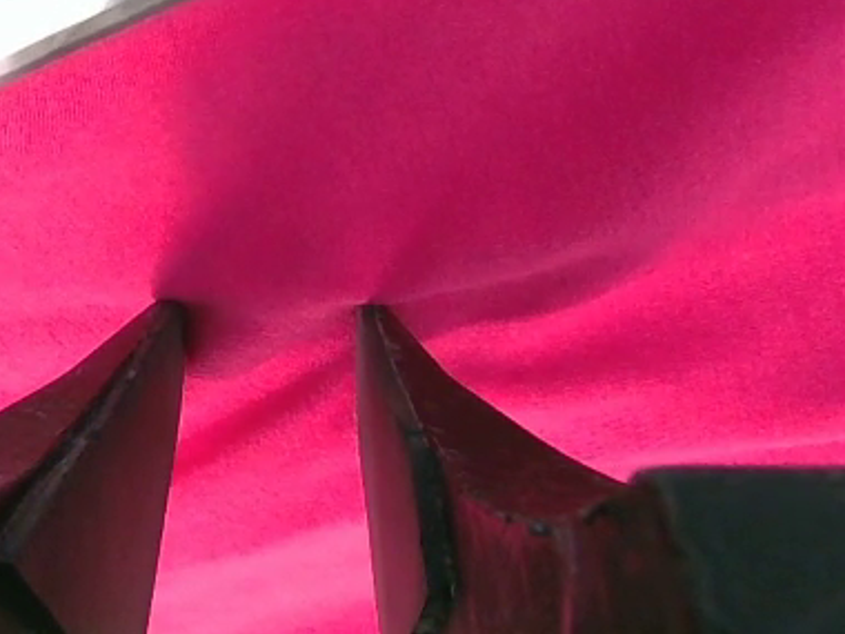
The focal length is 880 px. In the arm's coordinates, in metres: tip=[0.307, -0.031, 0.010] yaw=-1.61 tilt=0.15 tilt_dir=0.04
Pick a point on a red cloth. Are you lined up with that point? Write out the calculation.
Red cloth: at (628, 110)
Spot straight below the gripper: (267, 310)
Offset right in the image ≈ 0.051 m
Offset up in the image ≈ 0.042 m
Image right, in the arm's axes = (cos(yaw), sin(yaw)) = (cos(-1.61), sin(-1.61)) = (-0.039, -0.999)
Image up, in the arm's axes = (-sin(yaw), cos(yaw)) = (0.999, -0.039)
Move = offset right × image right + offset up × image up = 0.051 × (-0.039, -0.999) + 0.042 × (0.999, -0.039) = (0.040, -0.053) m
Target = tip + move = (0.307, -0.031) + (0.040, -0.053) = (0.347, -0.084) m
Distance to move = √(0.040² + (-0.053)²) = 0.066 m
Lined up (within 0.02 m)? 0.066 ≥ 0.02, so no
